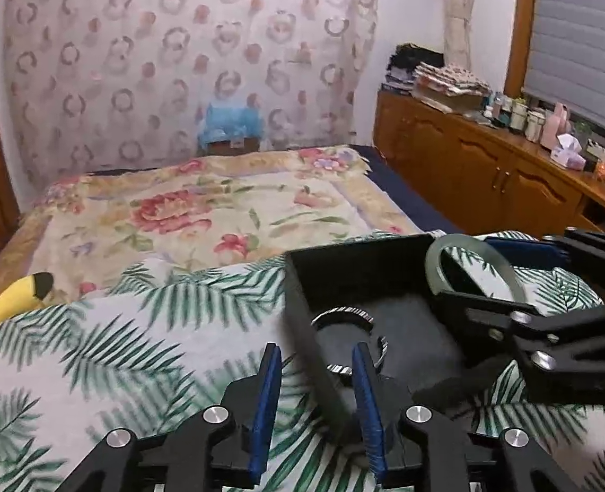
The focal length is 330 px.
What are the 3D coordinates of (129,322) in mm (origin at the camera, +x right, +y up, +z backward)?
(-146, -61, -242)

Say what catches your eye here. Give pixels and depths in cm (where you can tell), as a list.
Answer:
- leaf-printed bedcover (133, 346): 22.2 cm
- silver bangle (349, 342)
- open black square box (361, 277): 25.8 cm

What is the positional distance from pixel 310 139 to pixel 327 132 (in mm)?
122

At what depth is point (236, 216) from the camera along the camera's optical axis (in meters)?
0.956

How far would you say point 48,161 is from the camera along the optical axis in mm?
1539

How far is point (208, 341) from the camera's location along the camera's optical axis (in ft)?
0.766

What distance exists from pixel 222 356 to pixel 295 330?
2.24 inches

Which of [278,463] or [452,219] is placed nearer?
[278,463]

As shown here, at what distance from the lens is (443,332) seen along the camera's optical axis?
24.6cm

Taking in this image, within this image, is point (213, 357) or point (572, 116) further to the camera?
point (572, 116)

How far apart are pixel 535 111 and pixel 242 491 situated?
6.224 ft

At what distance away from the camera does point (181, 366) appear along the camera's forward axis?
0.213 metres

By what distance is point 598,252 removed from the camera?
0.420 ft

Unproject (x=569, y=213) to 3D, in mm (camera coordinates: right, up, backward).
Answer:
(999, 146, -925)

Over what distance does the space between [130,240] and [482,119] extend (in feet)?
5.316

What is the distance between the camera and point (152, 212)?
3.182 ft

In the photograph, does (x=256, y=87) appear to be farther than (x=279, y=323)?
Yes

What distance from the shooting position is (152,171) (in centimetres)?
122.3
